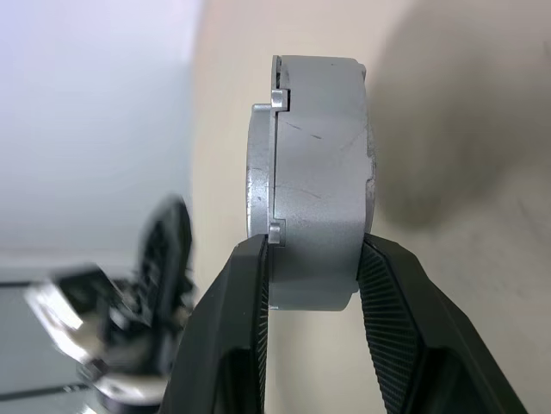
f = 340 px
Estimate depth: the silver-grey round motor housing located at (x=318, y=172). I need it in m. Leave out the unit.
0.089
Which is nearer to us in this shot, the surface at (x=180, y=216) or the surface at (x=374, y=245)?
surface at (x=374, y=245)
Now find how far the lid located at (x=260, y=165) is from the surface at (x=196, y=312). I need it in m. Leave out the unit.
0.045
